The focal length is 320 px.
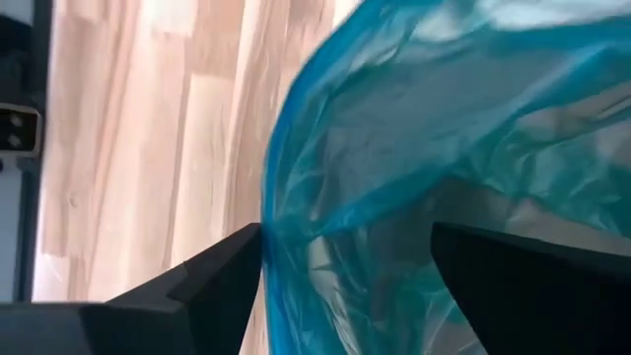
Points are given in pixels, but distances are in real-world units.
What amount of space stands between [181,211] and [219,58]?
0.523 feet

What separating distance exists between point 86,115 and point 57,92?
0.120 ft

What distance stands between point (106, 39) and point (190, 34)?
0.085 m

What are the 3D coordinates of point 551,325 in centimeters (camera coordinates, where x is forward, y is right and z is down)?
(6.9, 5.1, 3.2)

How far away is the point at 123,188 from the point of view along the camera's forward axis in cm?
32.7

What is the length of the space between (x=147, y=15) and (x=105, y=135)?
0.418 ft

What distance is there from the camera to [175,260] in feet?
1.092

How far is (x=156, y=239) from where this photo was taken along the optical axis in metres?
0.331

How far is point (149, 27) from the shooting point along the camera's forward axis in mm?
315

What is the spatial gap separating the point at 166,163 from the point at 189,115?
0.178ft

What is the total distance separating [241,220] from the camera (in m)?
0.329

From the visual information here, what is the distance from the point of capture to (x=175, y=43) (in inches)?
12.43

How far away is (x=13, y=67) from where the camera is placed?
30.0 cm

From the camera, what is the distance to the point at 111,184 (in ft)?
1.072

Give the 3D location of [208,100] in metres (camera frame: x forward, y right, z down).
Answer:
(0.320, -0.109, -0.079)

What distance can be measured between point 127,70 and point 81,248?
7.50 inches

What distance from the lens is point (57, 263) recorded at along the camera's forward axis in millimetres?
333

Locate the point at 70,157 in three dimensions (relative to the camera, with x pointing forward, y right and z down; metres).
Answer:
(0.325, -0.253, -0.023)
